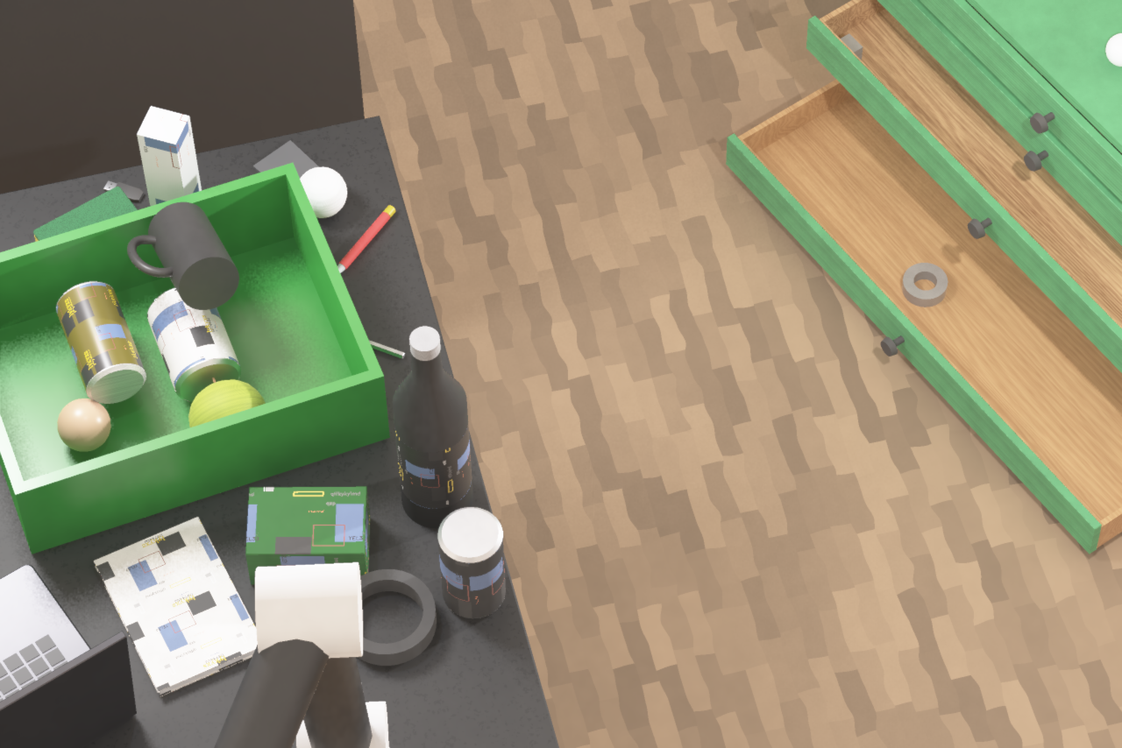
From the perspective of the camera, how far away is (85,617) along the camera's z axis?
11.944ft

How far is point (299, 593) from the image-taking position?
295.3cm

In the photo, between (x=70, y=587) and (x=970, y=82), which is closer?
(x=70, y=587)

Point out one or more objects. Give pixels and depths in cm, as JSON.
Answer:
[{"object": "ball", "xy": [324, 191], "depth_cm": 387.8}, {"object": "book", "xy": [178, 606], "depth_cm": 363.2}]

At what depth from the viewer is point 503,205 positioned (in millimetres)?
4906

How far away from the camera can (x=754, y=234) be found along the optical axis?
4873 millimetres

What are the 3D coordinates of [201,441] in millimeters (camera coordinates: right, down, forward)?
(-373, 70, 3631)

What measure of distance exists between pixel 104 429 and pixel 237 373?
0.155m

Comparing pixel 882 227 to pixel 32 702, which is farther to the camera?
pixel 882 227

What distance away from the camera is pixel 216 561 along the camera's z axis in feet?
12.011

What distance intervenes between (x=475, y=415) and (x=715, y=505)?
351 millimetres

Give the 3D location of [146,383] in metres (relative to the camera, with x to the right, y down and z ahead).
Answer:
(-0.449, 0.010, 3.798)

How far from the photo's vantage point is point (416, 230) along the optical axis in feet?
16.021

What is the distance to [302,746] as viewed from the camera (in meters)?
3.402

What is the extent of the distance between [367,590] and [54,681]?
15.62 inches

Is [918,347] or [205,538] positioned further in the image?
[918,347]

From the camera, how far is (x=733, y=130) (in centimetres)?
497.3

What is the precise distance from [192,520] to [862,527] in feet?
3.968
